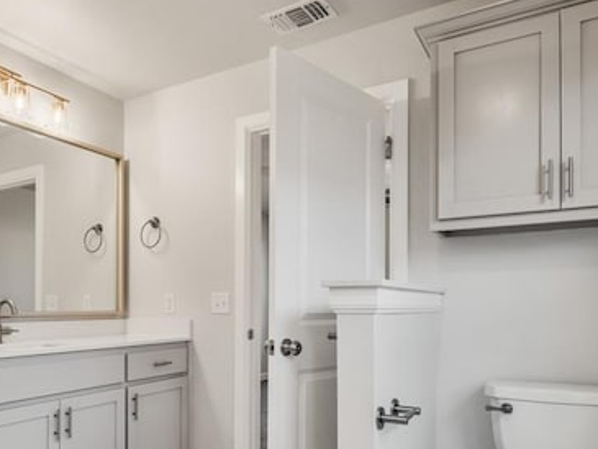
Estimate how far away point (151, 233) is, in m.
3.110
